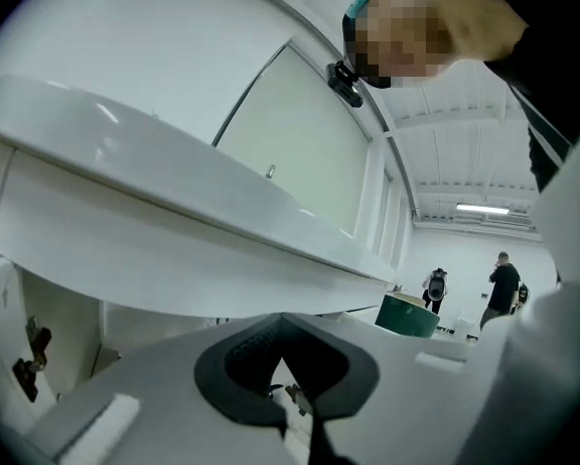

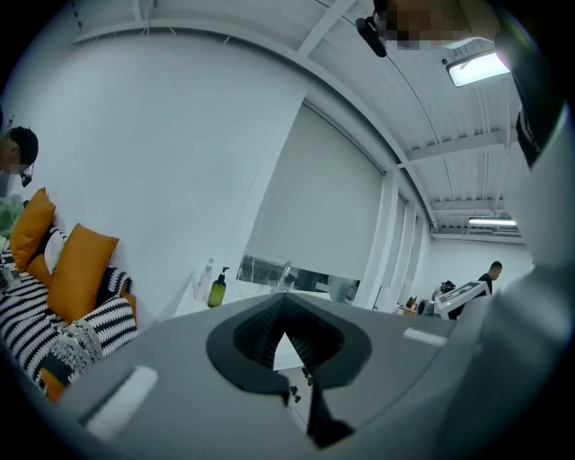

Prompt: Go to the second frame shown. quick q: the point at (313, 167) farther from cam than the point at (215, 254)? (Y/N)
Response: Y

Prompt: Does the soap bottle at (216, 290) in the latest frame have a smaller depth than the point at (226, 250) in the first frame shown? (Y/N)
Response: N

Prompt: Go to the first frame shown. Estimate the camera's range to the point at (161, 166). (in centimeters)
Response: 7.2

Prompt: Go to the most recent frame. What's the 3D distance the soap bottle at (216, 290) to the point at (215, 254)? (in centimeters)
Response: 26.4

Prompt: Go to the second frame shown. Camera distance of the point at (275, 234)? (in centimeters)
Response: 103.0

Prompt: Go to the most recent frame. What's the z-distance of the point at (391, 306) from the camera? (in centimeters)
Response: 184.6

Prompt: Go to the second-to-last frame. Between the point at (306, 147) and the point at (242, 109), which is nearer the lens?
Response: point at (242, 109)

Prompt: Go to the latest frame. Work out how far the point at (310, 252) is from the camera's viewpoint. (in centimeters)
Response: 116.7

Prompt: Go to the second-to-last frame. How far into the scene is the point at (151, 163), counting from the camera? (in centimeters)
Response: 6.8

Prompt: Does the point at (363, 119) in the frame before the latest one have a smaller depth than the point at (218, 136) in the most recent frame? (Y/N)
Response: N

